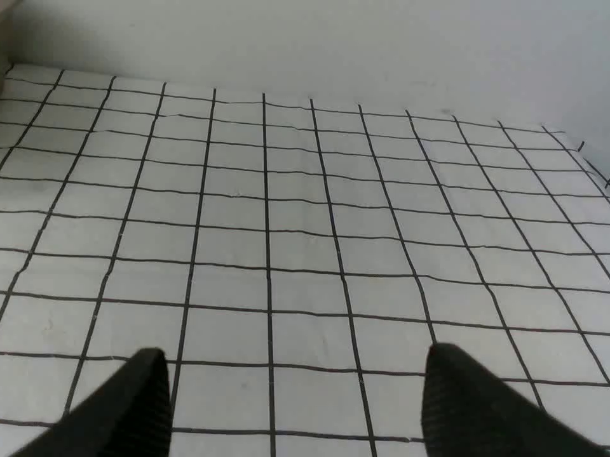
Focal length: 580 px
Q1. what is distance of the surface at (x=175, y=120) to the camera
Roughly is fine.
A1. 508 millimeters

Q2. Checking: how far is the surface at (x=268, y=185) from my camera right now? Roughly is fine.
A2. 448 millimeters

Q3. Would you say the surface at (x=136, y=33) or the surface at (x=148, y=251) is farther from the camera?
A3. the surface at (x=136, y=33)

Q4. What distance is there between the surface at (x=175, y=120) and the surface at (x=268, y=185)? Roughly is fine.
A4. 122 millimeters

